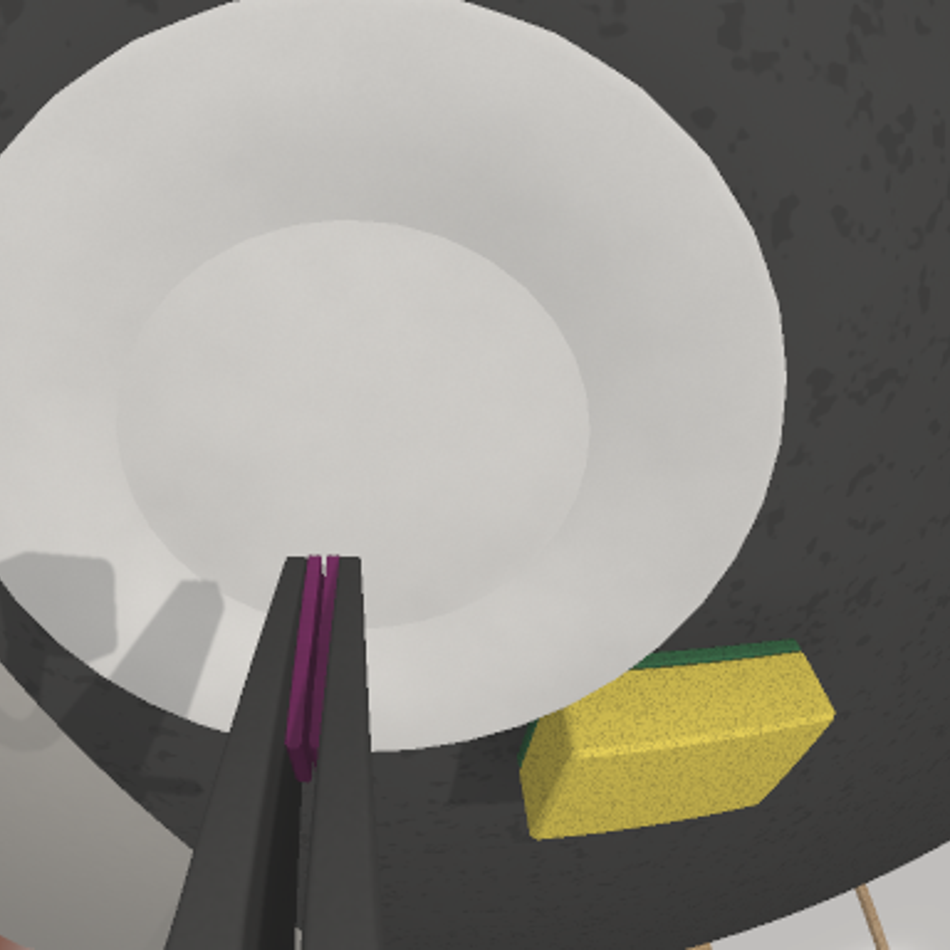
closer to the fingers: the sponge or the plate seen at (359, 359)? plate
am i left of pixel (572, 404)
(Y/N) Y
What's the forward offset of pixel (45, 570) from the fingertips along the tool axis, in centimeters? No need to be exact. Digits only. 4
